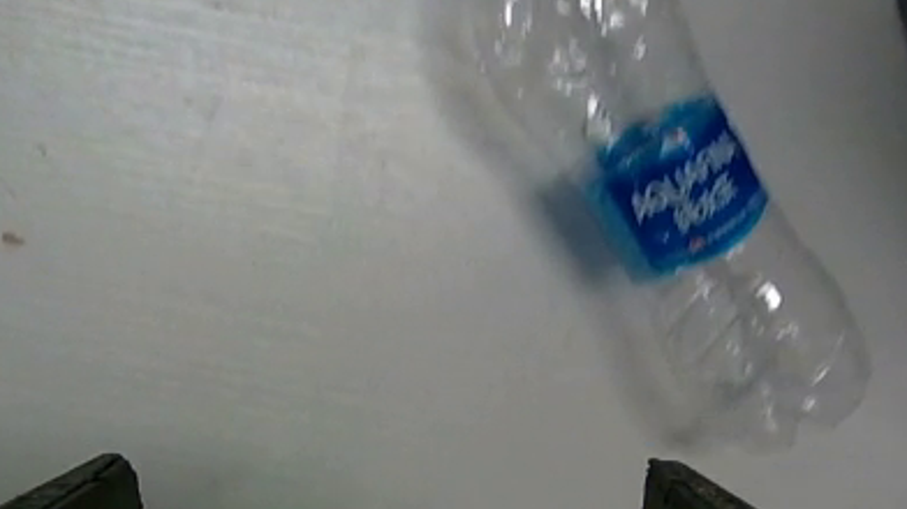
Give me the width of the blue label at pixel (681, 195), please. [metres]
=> 0.050m
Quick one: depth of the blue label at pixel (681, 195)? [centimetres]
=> 29.4cm
